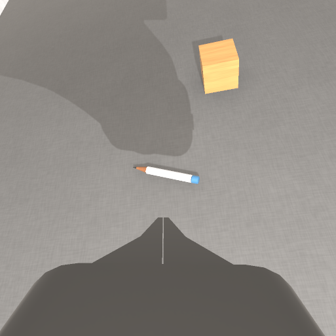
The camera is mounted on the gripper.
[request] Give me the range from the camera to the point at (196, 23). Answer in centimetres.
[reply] I'd estimate 48.9 cm.
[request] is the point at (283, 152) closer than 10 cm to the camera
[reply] No
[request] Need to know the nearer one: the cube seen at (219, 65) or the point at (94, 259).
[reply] The point at (94, 259), I think.
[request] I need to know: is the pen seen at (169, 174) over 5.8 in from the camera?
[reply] Yes
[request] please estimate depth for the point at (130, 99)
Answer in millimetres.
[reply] Around 411 mm.
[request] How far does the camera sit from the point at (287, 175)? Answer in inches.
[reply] Depth: 11.6 in.
